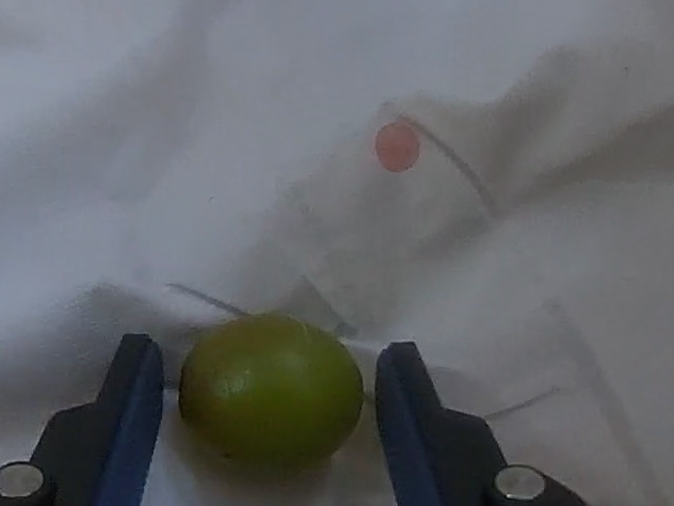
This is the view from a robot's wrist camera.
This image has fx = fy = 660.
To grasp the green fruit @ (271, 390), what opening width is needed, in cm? 3 centimeters
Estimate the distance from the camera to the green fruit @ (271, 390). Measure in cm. 11 centimeters
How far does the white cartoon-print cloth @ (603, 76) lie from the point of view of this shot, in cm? 14 centimeters
